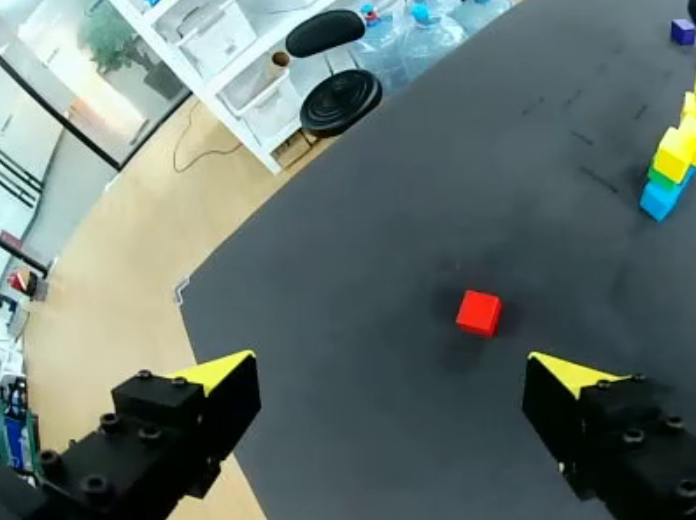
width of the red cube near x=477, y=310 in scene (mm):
38
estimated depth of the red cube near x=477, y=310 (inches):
11.9
